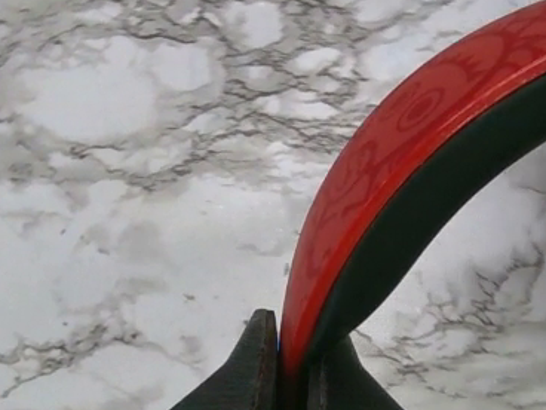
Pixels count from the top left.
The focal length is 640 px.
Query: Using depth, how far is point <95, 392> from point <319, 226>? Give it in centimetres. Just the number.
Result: 28.6
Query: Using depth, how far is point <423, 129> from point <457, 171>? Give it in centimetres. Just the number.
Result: 0.9
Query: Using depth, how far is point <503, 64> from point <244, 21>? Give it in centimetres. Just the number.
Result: 23.1
